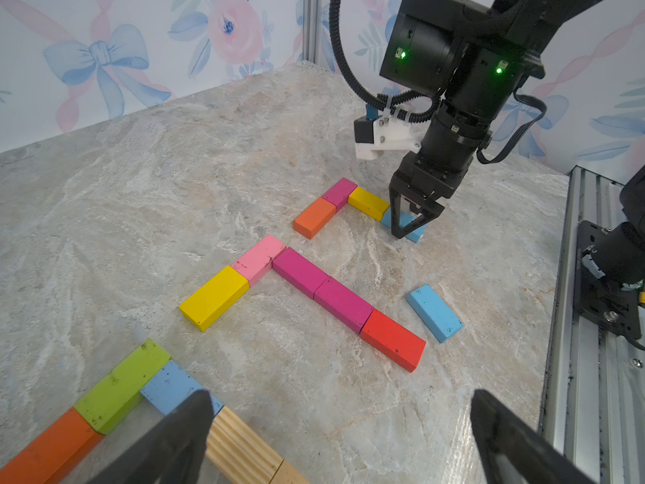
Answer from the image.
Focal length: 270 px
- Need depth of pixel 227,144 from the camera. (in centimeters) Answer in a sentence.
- Along the camera's viewing axis, pixel 227,144 is 46.9 cm out.
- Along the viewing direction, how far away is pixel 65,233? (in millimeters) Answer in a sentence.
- The camera sees pixel 65,233 at a depth of 330 mm.
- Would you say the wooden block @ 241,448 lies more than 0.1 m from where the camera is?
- yes
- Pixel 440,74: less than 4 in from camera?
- no
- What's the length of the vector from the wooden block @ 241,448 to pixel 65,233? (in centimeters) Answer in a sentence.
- The distance of the wooden block @ 241,448 from pixel 65,233 is about 30.4 cm.
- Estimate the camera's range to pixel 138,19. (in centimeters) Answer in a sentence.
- Pixel 138,19 lies at roughly 47.5 cm from the camera.
